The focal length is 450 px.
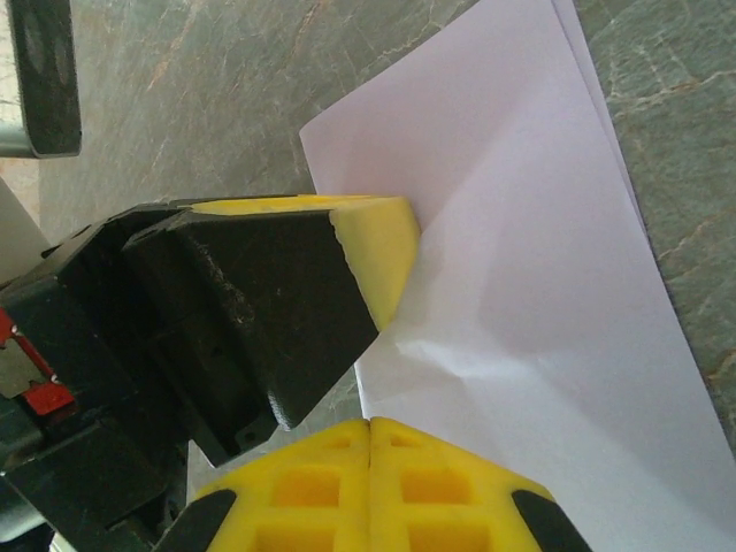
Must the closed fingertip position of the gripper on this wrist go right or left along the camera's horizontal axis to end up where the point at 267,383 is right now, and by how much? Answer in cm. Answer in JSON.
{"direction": "left", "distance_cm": 2.6}

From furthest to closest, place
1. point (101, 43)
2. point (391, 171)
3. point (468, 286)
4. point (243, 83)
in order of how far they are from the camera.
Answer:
point (101, 43)
point (243, 83)
point (391, 171)
point (468, 286)

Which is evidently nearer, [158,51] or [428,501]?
[428,501]

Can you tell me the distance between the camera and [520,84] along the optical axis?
11.8 centimetres

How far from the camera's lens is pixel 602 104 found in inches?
4.11

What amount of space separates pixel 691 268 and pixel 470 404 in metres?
0.07

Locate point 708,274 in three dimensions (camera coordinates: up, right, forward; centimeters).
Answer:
(0.0, 6.8, 9.0)

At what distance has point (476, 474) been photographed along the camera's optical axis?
69mm

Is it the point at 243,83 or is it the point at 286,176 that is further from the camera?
the point at 243,83

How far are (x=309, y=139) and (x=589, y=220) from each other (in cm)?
11.3

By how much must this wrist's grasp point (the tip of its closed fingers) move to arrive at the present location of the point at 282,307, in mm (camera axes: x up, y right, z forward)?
(27, -22, 12)

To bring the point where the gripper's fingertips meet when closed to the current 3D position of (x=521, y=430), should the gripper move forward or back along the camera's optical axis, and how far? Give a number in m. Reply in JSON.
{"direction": "forward", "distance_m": 0.024}

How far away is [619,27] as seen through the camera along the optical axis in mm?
102

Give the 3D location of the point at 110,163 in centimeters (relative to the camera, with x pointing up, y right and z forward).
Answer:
(8.6, -20.8, 35.4)

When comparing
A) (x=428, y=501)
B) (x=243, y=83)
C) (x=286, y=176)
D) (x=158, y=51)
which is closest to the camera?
(x=428, y=501)

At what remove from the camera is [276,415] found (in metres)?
0.12

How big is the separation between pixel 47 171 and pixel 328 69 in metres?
0.50

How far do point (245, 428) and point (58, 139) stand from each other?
0.257ft

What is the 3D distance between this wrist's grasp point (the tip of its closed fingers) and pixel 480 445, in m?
0.05

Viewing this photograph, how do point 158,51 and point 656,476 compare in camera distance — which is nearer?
point 656,476

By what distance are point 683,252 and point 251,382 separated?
10.2cm

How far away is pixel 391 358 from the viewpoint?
0.489ft

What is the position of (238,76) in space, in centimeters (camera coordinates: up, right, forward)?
(9.6, -6.5, 21.8)

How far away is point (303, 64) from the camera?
7.21 inches

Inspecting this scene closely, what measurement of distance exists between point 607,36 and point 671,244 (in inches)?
1.99

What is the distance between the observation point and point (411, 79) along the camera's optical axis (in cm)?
14.4

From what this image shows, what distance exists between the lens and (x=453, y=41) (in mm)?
133
